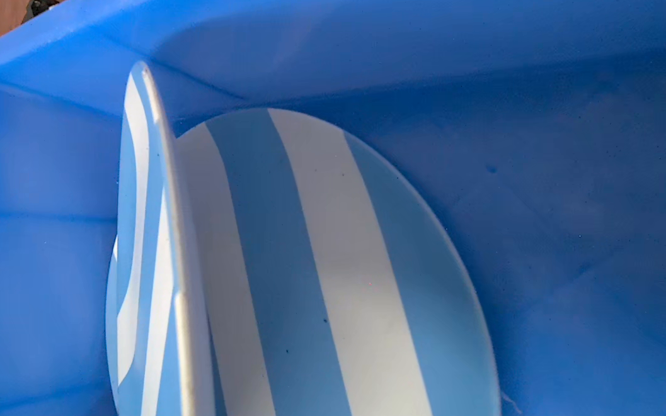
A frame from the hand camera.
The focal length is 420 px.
Is it the case that the spot at (35, 374) lies farther from the camera than the spot at (642, 381)? (yes/no) Yes
What's the depth to the spot at (619, 340)? Use a full sentence. The z-distance from the camera to the spot at (619, 340) is 0.144 meters.
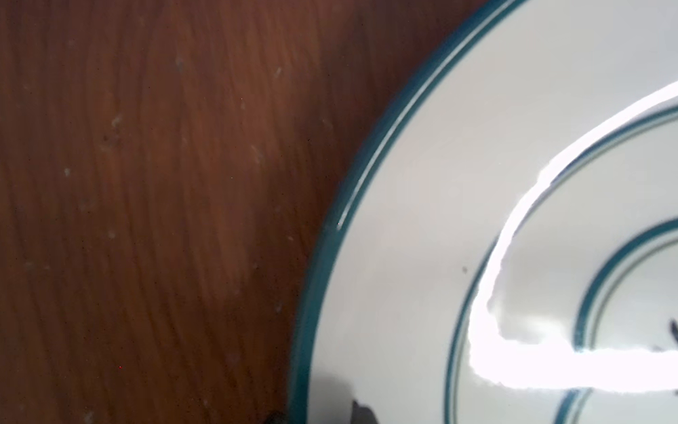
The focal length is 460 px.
What's the depth to the spot at (556, 11)? Use a full sentence. The z-distance from the camera to the spot at (556, 11) is 0.084 meters.
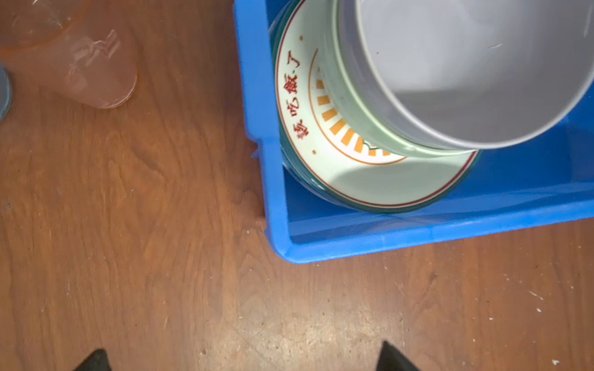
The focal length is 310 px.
What's the depth to the spot at (313, 36)? Use a full sentence. The z-distance from the camera to the spot at (313, 36) is 0.263 meters.
